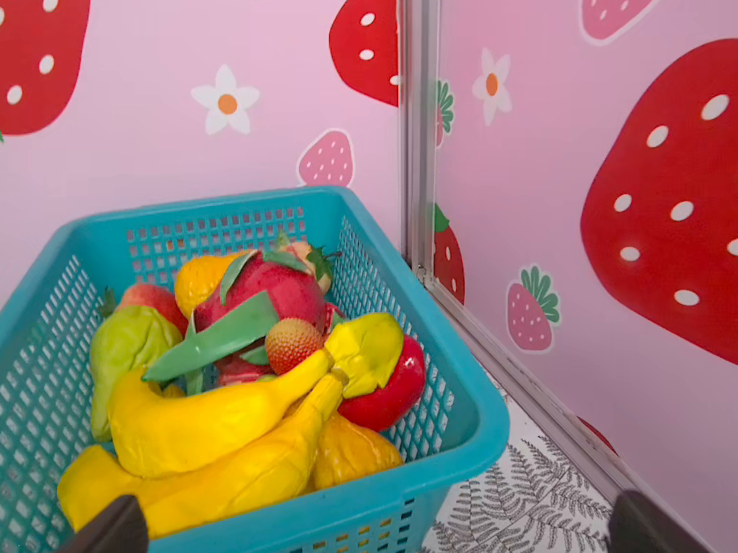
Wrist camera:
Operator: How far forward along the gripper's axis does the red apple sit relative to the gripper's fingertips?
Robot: about 0.147 m
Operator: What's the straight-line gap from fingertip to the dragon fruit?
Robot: about 0.270 m
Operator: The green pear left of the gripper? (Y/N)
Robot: Y
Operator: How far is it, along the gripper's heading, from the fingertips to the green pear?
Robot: about 0.220 m
